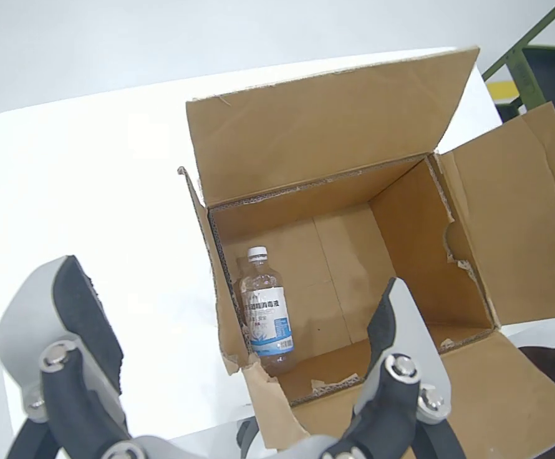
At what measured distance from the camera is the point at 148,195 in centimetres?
48.7

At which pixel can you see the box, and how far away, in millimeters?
(323,140), 333 millimeters

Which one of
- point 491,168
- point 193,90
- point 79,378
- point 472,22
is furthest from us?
point 472,22

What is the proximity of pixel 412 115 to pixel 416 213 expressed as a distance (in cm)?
15.3

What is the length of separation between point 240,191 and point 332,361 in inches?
10.51

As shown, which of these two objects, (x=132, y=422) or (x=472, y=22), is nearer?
(x=132, y=422)

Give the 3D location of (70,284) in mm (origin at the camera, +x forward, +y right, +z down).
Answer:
(91, -71, 18)

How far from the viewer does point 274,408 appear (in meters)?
0.204

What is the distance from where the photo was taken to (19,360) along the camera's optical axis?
2.81 inches

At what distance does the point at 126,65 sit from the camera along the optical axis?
4.092 feet

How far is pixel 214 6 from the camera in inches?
55.94

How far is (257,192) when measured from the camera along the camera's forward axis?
35.5 cm

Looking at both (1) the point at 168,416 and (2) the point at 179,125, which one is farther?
(2) the point at 179,125

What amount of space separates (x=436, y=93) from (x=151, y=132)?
1.392ft

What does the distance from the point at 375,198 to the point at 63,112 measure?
566 millimetres

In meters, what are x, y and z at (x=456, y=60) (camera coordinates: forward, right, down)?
(0.327, 0.176, -0.166)

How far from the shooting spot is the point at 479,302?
0.385 m

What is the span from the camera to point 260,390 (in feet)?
0.678
